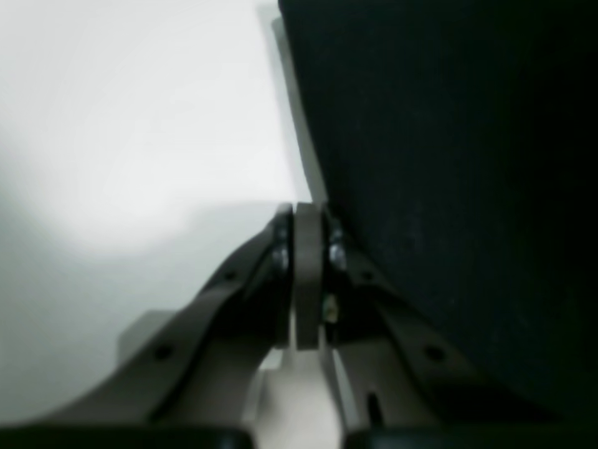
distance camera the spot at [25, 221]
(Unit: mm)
~108mm.
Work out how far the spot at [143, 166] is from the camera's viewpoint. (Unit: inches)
~4.2in.
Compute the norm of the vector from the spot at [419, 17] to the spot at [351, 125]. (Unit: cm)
~4.2cm.
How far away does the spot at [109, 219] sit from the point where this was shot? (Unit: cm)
~10.8cm.
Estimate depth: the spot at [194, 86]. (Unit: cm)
~10.8cm.
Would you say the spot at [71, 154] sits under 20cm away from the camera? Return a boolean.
True
